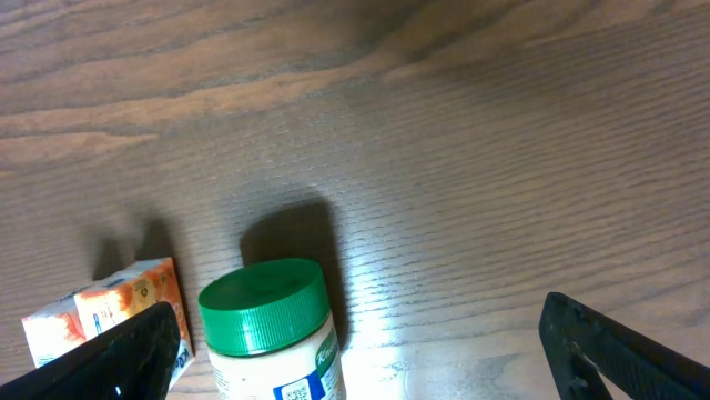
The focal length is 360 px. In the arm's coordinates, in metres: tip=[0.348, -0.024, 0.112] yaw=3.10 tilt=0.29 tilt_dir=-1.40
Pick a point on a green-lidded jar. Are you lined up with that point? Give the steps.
Green-lidded jar: pixel (264, 307)
Spot straight below the gripper: (365, 227)
Offset right in the image: about -0.042 m
Offset up in the image: about -0.022 m
Image right, in the arm's axes = (cos(yaw), sin(yaw)) = (cos(3.10), sin(3.10)) = (-0.999, 0.042)
Image up, in the arm's axes = (-sin(yaw), cos(yaw)) = (-0.042, -0.999)
Move = offset right * image right + offset up * image up = -0.042 * (-0.999, 0.042) + (-0.022) * (-0.042, -0.999) = (0.043, 0.020) m
Goal = tip + move = (0.348, -0.024) + (0.043, 0.020) = (0.391, -0.004) m
Distance to move = sqrt(0.043^2 + 0.020^2) = 0.047 m
Lined up (within 0.02 m)? 0.047 >= 0.02, so no
